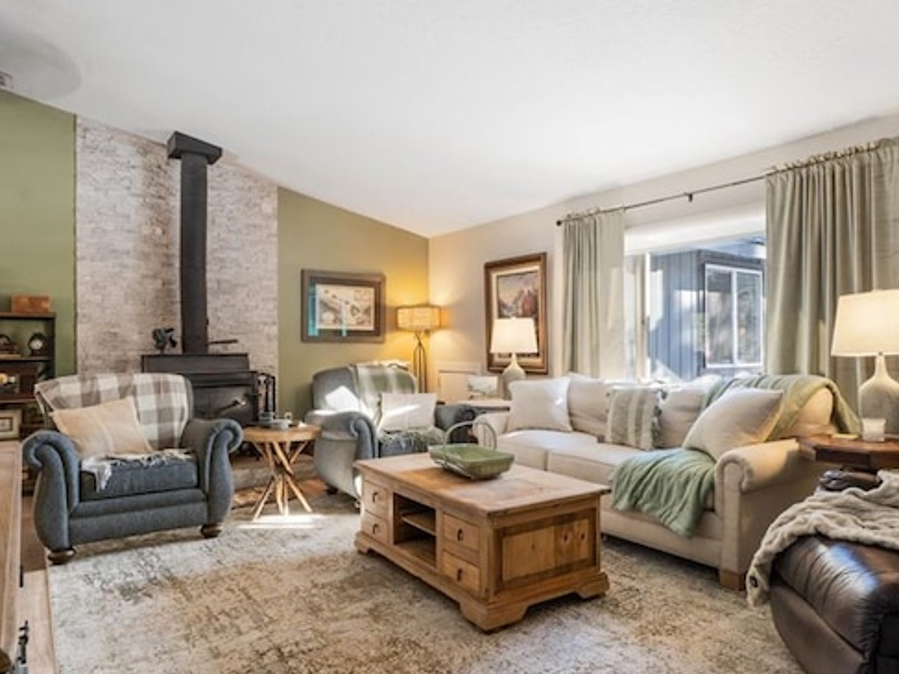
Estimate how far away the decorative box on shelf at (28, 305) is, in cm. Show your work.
Edges: (10, 304), (52, 305)
True size ~ 32.2 cm
Size in the image = sqrt((52 - 10)**2 + (305 - 304)**2) = 42 px
Focal length ~ 660 px
Depth = focal length * true size / size in the image = 660 * 32.2 / 42 = 506.0 cm
